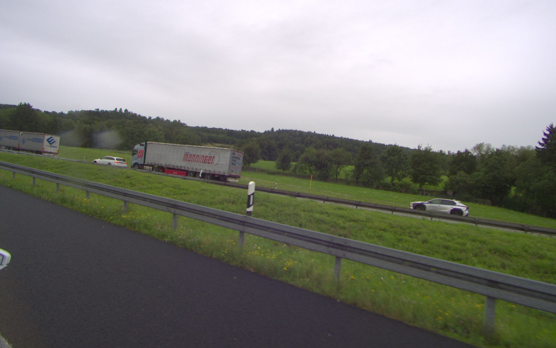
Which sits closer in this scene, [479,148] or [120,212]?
[120,212]

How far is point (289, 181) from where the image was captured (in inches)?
2202

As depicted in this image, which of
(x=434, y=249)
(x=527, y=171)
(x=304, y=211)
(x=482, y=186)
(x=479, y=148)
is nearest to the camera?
(x=434, y=249)

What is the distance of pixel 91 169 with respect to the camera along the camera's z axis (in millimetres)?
17503

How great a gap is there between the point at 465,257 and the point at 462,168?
74.5 metres

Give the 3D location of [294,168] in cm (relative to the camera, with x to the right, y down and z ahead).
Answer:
(365, -315, 7083)

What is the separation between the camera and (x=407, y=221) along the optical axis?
973cm

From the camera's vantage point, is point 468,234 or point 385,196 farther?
point 385,196

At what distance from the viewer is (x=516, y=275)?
6.19 meters

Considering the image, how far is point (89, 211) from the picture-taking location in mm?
7874

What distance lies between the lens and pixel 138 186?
45.3 ft

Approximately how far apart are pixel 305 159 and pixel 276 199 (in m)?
54.9

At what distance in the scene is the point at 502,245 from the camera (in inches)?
289

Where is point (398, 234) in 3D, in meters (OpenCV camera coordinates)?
(3.54, 1.50, 8.45)

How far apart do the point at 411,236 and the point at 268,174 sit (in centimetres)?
5843

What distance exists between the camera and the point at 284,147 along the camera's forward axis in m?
71.2

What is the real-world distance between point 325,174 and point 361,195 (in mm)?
19198

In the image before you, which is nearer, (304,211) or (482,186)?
(304,211)

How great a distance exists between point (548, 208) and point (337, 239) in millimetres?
63981

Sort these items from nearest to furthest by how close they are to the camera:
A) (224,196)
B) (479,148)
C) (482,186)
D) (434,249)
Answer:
(434,249), (224,196), (482,186), (479,148)

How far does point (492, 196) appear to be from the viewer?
212 ft

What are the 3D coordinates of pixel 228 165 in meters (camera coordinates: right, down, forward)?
(-5.79, -1.76, 32.46)

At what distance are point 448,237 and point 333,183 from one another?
5717 cm
